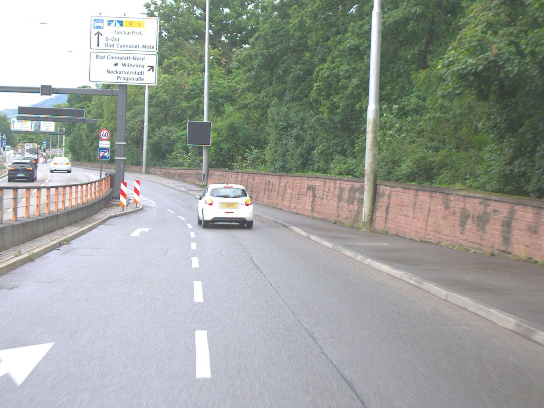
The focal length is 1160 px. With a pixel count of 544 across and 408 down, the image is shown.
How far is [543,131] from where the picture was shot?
79.9 ft

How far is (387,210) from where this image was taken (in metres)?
35.3

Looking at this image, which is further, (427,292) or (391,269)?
(391,269)

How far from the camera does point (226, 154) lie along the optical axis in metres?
78.8

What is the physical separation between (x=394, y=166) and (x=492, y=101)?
464 inches

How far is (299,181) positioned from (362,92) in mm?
7136

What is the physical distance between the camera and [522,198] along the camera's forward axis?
23585 millimetres

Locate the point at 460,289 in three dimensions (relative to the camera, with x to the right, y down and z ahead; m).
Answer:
(2.58, 1.16, 15.95)

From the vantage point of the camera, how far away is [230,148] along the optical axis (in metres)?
78.9

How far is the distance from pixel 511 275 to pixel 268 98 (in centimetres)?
5665

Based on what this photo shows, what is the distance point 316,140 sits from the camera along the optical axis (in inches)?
2130

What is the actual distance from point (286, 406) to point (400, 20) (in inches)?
1447

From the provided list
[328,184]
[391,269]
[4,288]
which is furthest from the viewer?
[328,184]

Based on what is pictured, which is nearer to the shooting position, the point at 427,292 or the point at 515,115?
the point at 427,292

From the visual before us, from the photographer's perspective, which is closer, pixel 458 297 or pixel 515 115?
pixel 458 297

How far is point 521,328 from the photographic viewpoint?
1211 centimetres

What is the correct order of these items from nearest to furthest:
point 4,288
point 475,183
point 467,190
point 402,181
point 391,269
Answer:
1. point 4,288
2. point 391,269
3. point 467,190
4. point 475,183
5. point 402,181

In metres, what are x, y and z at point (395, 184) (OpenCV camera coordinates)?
(3.65, -0.58, 34.42)

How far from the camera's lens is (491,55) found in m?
22.7

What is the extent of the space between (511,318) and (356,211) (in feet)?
89.5

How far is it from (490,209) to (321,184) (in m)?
22.0

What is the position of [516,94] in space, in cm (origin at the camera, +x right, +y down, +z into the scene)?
(573, -256, 2731)

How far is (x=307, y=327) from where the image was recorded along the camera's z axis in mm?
12485
